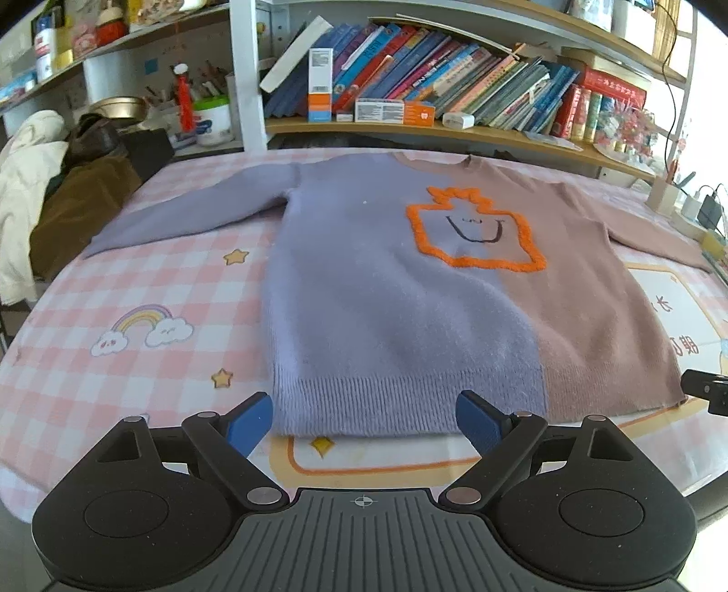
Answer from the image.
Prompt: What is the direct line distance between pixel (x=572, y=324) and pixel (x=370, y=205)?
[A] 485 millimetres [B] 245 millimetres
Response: B

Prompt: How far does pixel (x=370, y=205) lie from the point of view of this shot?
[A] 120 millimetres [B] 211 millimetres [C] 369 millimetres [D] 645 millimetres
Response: C

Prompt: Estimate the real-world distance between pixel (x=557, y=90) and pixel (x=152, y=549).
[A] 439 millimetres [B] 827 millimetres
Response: B

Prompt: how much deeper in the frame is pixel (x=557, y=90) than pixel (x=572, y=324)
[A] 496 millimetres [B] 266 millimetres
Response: B

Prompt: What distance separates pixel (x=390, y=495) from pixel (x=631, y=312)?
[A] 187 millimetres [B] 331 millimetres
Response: B

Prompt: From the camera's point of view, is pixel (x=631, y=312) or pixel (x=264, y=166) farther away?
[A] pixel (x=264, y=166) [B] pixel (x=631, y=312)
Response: A

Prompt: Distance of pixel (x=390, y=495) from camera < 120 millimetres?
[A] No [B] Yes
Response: B

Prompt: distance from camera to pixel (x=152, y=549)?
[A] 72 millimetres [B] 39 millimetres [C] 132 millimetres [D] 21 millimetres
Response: B

